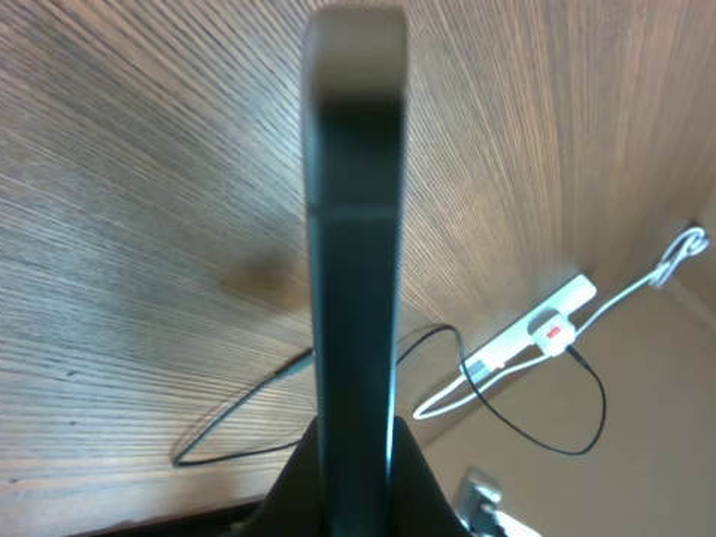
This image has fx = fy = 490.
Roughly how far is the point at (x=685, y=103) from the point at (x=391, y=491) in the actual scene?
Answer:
457 mm.
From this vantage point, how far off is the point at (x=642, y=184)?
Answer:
487 mm.
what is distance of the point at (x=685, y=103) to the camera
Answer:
397 mm.
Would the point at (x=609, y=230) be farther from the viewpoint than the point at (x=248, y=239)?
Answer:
Yes.
